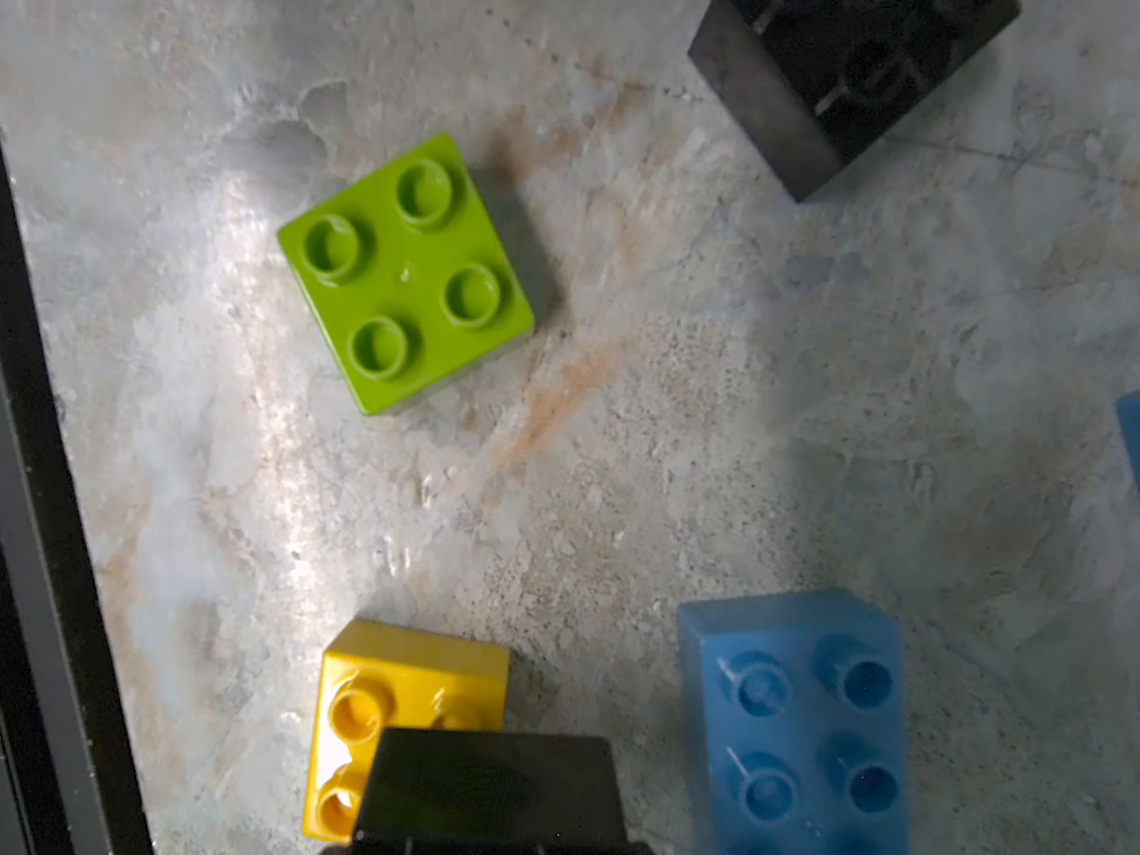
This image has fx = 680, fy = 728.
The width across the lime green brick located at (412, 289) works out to 3.0cm.
